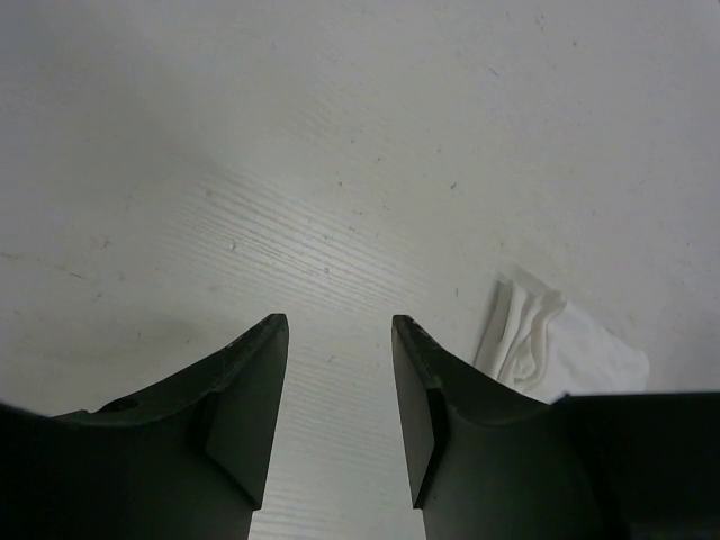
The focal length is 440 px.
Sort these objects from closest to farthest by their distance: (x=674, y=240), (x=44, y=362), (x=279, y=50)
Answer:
1. (x=44, y=362)
2. (x=279, y=50)
3. (x=674, y=240)

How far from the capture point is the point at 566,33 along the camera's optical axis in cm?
32.5

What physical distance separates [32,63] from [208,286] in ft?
0.348

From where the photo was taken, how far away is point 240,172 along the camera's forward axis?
202 mm

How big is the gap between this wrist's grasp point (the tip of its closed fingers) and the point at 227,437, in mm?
67

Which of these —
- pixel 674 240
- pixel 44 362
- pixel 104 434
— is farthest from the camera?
pixel 674 240

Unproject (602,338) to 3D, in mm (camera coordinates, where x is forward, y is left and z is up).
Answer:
(317, -183, -45)

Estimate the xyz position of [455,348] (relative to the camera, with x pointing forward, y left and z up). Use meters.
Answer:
(0.269, -0.063, -0.044)

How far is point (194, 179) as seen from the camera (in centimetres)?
19.2

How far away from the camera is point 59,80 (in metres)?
0.167

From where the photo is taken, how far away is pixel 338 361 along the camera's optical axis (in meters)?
0.228

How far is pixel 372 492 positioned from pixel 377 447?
0.97 inches

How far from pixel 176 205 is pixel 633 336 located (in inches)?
14.84

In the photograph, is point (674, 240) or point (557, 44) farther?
point (674, 240)

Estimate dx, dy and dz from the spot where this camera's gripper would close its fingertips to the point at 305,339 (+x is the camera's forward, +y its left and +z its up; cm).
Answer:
(6.9, 1.8, -1.5)

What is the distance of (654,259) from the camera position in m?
0.391

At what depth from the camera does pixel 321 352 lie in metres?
0.223

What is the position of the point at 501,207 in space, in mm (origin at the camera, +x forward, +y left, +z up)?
(289, -99, 45)

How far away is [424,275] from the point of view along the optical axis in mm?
256

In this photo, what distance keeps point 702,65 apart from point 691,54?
25 mm

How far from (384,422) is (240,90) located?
185 millimetres

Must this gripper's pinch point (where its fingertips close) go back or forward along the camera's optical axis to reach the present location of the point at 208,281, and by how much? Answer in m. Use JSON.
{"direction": "forward", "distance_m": 0.046}

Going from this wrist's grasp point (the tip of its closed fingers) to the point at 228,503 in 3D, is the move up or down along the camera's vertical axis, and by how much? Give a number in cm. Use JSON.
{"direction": "down", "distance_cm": 2.9}

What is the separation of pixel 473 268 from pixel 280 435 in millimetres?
152

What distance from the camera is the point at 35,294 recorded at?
0.163 meters

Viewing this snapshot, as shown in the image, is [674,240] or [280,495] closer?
[280,495]

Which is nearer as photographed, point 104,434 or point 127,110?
point 104,434
